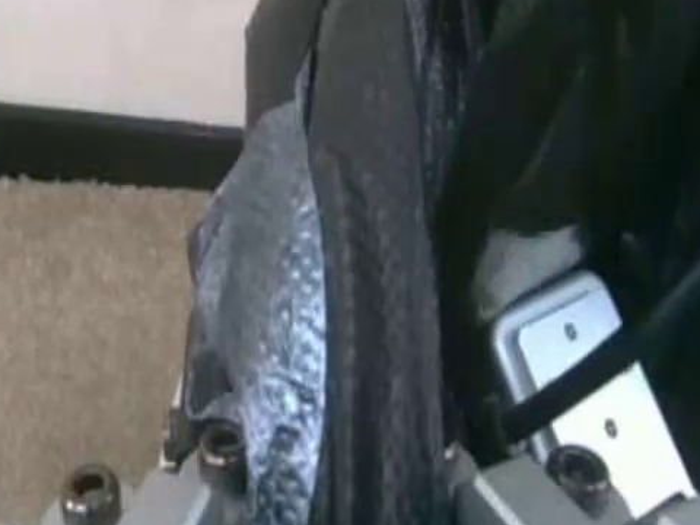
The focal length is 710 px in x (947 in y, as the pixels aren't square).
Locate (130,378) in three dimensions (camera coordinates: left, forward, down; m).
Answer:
(0.161, 0.507, 0.064)

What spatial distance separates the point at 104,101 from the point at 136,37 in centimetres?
5.5

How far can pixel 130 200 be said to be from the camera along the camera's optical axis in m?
0.58

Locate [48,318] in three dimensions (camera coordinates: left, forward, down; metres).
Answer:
(0.225, 0.508, 0.032)

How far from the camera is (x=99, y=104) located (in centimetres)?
54.0

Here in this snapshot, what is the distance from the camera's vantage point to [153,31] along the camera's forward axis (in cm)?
51.0

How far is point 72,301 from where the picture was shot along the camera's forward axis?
0.52 m

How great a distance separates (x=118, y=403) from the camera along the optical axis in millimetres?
495

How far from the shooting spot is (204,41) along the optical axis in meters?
0.53

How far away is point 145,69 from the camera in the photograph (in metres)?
0.53

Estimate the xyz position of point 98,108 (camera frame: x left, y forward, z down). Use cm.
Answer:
(20.0, 54.1, -9.2)

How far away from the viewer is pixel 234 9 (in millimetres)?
514

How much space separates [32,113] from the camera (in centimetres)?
52.7
